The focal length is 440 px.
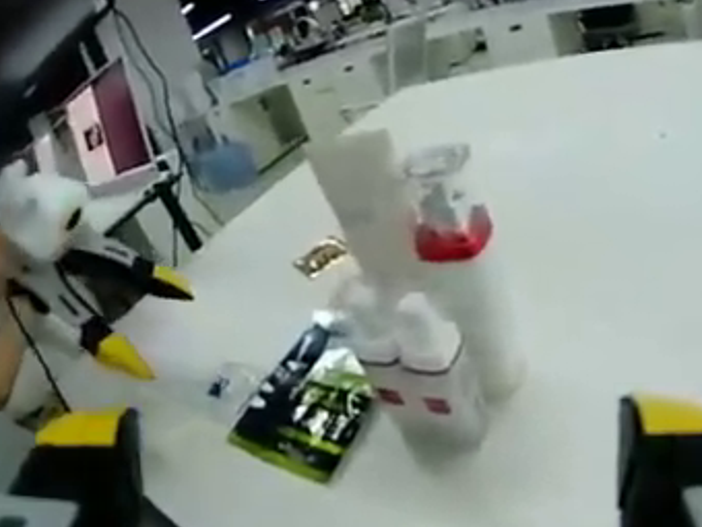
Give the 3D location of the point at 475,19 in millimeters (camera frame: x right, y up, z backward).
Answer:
(784, 1535, -2350)

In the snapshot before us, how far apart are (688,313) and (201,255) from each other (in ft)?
2.233

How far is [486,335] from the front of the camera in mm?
238

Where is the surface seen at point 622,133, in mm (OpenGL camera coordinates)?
(371, 170, -488)

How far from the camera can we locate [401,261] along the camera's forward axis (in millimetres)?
251

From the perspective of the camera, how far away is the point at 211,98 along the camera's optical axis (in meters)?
3.661

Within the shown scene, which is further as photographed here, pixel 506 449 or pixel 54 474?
pixel 506 449

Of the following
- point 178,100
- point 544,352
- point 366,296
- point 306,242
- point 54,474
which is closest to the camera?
point 54,474

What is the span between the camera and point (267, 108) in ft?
12.500

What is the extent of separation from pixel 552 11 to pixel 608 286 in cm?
225.5

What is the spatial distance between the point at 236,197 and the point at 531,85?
9.738 feet

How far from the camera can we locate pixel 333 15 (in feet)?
15.910

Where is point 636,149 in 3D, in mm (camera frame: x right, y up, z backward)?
(355, 133, -439)

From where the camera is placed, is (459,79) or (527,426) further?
(459,79)

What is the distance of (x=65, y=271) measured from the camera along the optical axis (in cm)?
32.0

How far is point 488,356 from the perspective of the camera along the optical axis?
247 mm

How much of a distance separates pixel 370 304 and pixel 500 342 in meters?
0.086

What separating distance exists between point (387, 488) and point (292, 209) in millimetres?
535

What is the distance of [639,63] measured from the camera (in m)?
0.695

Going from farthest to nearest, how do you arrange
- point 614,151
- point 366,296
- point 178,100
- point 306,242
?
point 178,100 > point 306,242 > point 614,151 > point 366,296

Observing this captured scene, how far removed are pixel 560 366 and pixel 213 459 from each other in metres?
0.275

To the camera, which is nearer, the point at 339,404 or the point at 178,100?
the point at 339,404

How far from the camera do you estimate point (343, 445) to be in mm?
286
